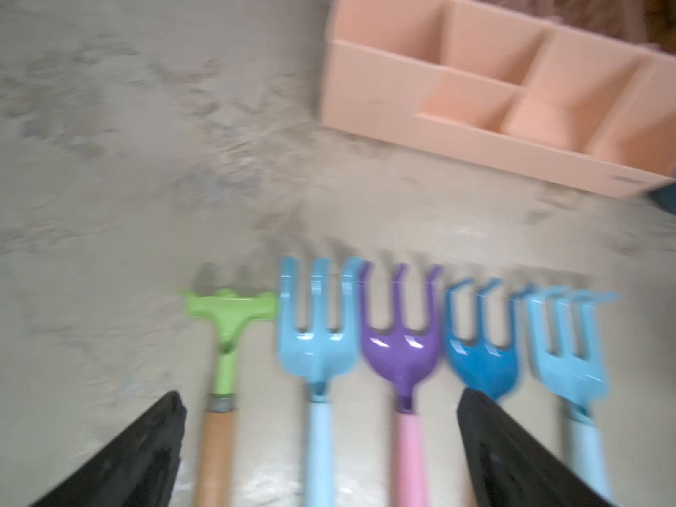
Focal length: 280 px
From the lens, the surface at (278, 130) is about 269mm away.
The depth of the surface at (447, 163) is 289mm.
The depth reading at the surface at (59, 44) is 254mm.
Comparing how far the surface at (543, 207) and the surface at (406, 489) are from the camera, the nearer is the surface at (406, 489).
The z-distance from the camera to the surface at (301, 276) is 244mm.
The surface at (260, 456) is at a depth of 210mm.
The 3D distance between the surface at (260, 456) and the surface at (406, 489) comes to 106mm.
